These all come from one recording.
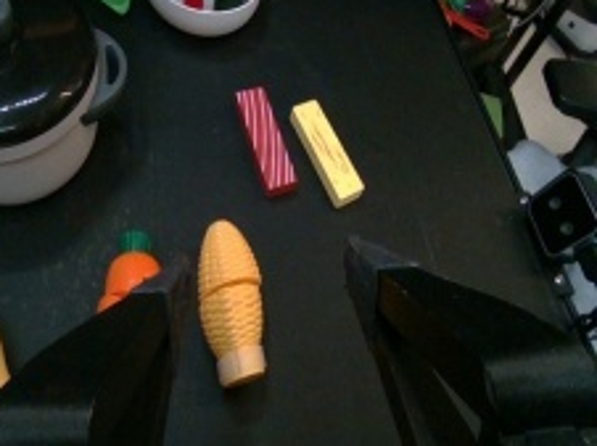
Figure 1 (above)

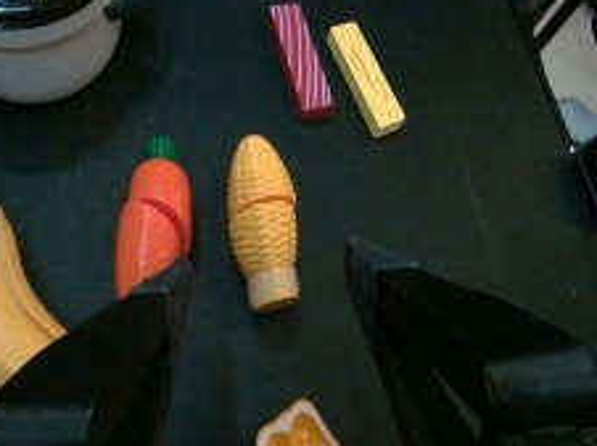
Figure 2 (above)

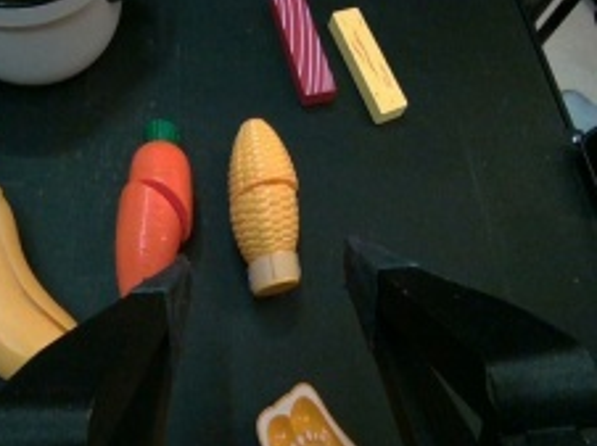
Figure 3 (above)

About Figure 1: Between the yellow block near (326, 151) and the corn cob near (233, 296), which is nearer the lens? the corn cob
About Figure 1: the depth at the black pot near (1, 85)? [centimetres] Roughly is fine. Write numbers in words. twenty-two centimetres
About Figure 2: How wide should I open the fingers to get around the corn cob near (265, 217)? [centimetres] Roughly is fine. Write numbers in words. four centimetres
